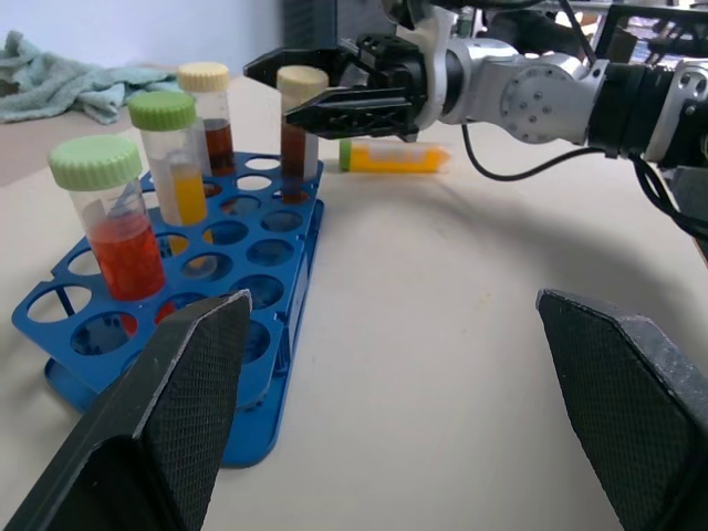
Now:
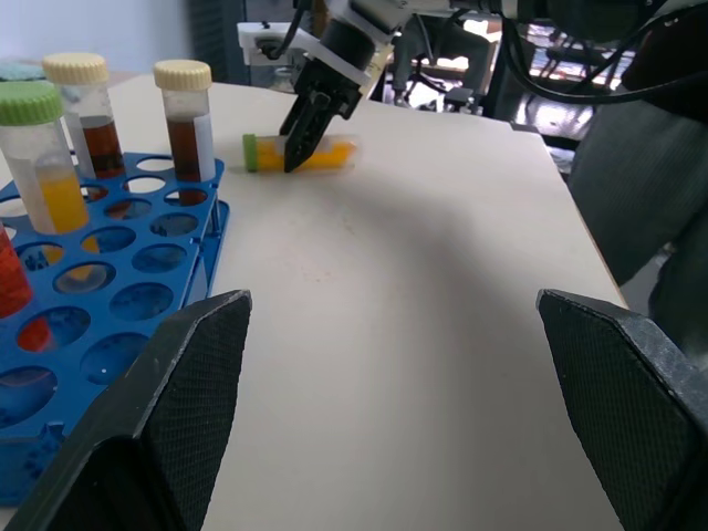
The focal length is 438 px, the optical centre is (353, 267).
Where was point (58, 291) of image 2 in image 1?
[185, 278]
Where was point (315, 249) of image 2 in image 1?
[407, 250]
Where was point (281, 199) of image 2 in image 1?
[374, 199]
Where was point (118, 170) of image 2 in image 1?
[231, 169]
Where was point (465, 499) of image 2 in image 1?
[558, 510]
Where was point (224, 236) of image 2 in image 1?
[319, 233]
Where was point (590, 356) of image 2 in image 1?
on the gripper
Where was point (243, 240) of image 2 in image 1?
[339, 238]
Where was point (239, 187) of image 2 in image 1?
[334, 186]
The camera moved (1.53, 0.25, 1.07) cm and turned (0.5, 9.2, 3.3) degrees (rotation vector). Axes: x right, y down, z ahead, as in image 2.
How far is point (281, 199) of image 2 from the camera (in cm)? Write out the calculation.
Match in image 1: (374, 199)
Lens distortion: small
Corrected for the turn = (374, 199) rotated by (-0.5, -9.2, -3.3) degrees = (300, 203)
Shift in x = 300 - 281 = 19 px
Pixels from centre = 300 - 353 = -53 px
Depth = (focal length × move right - pixels from centre × move ahead) / shift = (438 × 1.53 - (-53) × 1.07) / 19 = (670.14 - (-56.71)) / 19 = 726.85 / 19 = 38.3 cm
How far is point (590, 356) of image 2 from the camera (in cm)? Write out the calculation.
Match in image 1: it moves with the camera, so can't triangulate
Depth ≈ 7.9 cm
